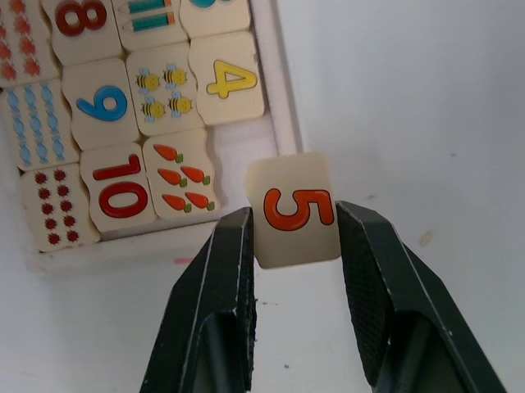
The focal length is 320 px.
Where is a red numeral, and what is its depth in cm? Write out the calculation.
Pixel: (303, 196)
Endpoints: (299, 190), (299, 228)
Size in the image = 228 - 190 = 38 px
Physical size ~ 1.2 cm
Depth = focal length * physical size / size in the image = 320 * 1.2 / 38 = 10.1 cm
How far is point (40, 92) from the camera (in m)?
0.134
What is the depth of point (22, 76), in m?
0.133
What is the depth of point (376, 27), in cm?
13.1
